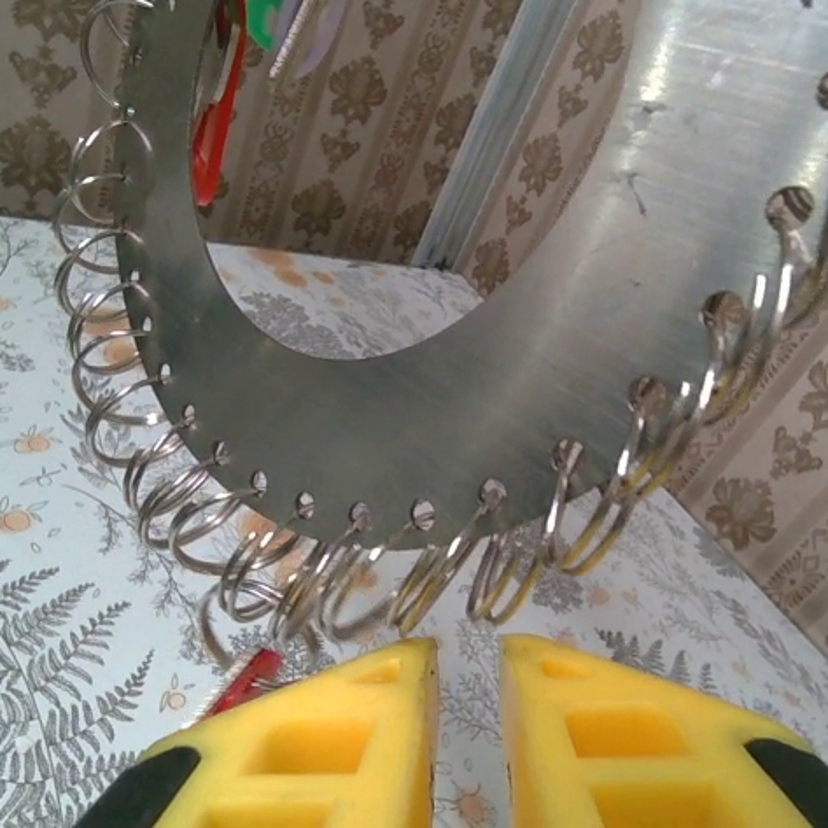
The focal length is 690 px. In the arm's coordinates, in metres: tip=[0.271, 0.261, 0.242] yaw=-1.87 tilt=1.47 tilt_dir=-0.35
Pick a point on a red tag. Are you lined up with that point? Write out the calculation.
Red tag: pixel (209, 140)
Going straight down, the gripper lands at: (470, 667)
Gap right in the picture: about -0.068 m
Gap up in the picture: about 0.081 m
Picture right, in the arm's axes = (cos(yaw), sin(yaw)) = (cos(-1.87), sin(-1.87)) = (-0.295, -0.956)
Picture up, in the arm's axes = (-sin(yaw), cos(yaw)) = (0.956, -0.295)
Move = gap right * picture right + gap up * picture up = -0.068 * (-0.295, -0.956) + 0.081 * (0.956, -0.295) = (0.097, 0.041) m
Goal = tip + move = (0.271, 0.261) + (0.097, 0.041) = (0.368, 0.302) m
Distance to move = sqrt(0.097^2 + 0.041^2) = 0.105 m
Lined up (within 0.02 m)? 0.105 >= 0.02, so no
